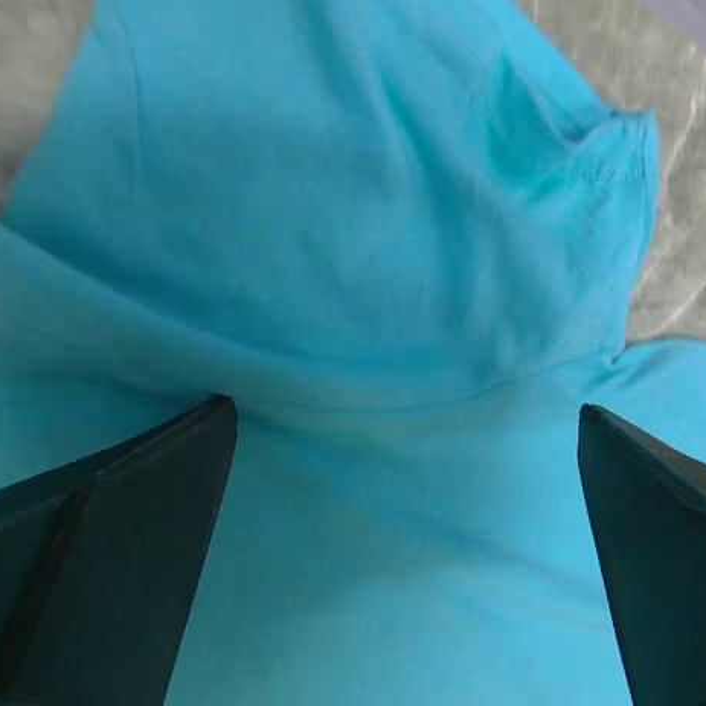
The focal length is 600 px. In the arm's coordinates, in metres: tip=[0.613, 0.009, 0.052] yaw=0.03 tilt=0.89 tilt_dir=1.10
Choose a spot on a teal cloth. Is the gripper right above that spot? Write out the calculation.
Teal cloth: pixel (340, 203)
Where the gripper would land: (357, 393)
Gap right in the picture: about -0.006 m
Gap up in the picture: about 0.054 m
Picture right, in the arm's axes = (cos(yaw), sin(yaw)) = (cos(0.03), sin(0.03)) = (1.000, 0.030)
Picture up, in the arm's axes = (-sin(yaw), cos(yaw)) = (-0.030, 1.000)
Move = gap right * picture right + gap up * picture up = -0.006 * (1.000, 0.030) + 0.054 * (-0.030, 1.000) = (-0.008, 0.054) m
Goal = tip + move = (0.613, 0.009) + (-0.008, 0.054) = (0.605, 0.063) m
Length of the move = sqrt((-0.008)^2 + 0.054^2) = 0.055 m
Lined up (within 0.02 m)? 0.055 >= 0.02, so no
